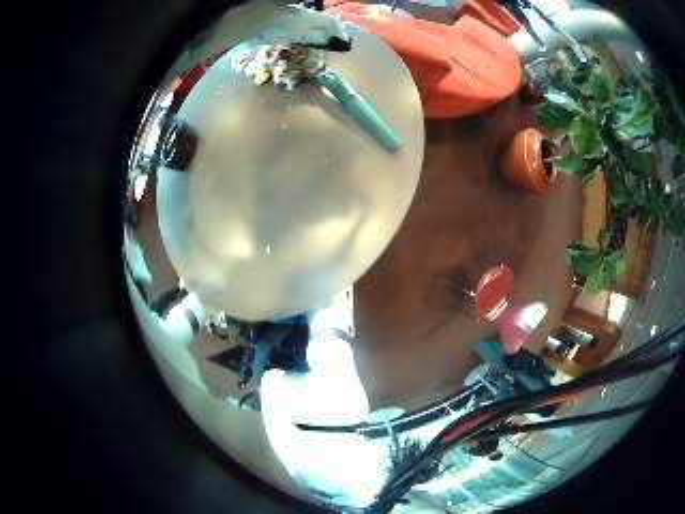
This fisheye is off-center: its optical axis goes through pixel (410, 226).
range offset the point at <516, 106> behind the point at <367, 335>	0.4 m.
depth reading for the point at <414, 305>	1.3 m.
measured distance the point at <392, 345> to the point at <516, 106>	3.2 m.
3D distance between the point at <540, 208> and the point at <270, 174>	2.8 m.
